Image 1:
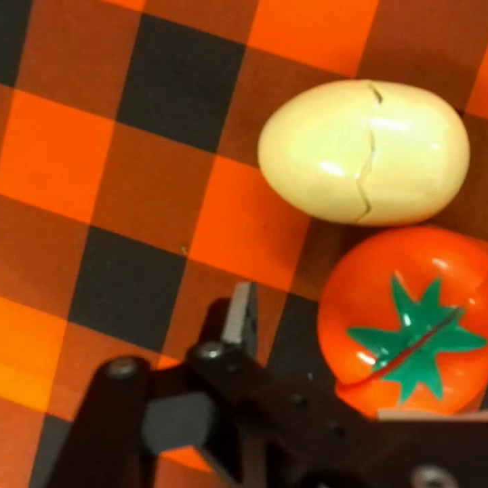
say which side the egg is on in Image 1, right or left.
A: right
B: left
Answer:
A
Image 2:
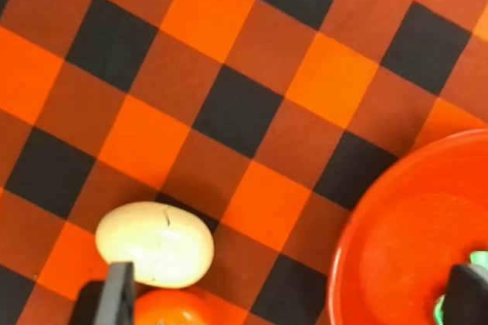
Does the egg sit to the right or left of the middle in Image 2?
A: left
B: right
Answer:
A
